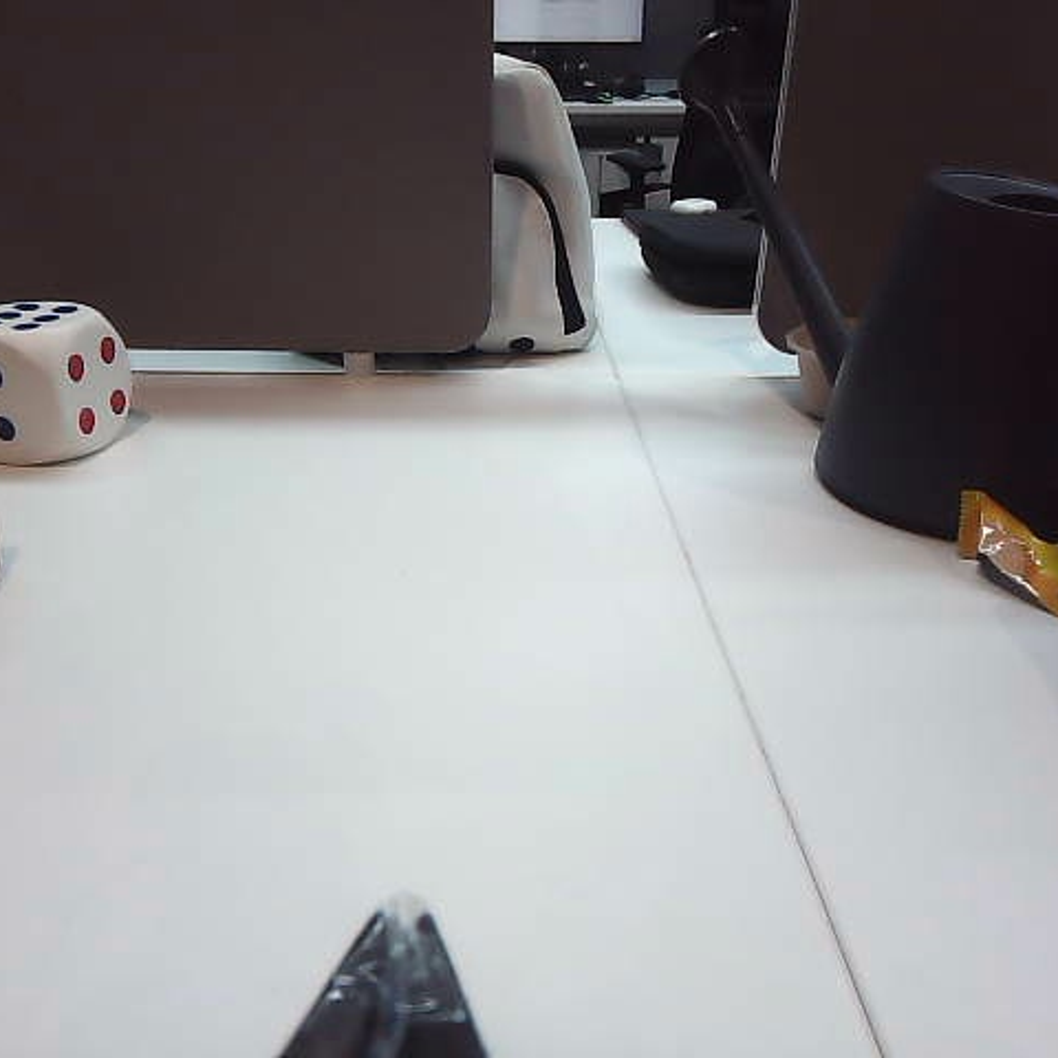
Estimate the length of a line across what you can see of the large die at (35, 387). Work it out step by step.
True size ≈ 10.0 cm
Endpoints: (25, 303), (45, 461)
Size in pixels = √((45 − 25)² + (461 − 303)²) = 159 px
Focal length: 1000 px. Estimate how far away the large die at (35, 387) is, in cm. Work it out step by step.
Distance from the camera = focal length × true size ÷ size in pixels = 1000 × 10.0 ÷ 159 = 62.9 cm
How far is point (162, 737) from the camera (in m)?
0.379
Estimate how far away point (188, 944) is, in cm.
29.4
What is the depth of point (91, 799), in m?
0.348
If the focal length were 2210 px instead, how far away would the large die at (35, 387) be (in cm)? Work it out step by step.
Distance from the camera = focal length × true size ÷ size in pixels = 2210 × 10.0 ÷ 159 = 139.0 cm
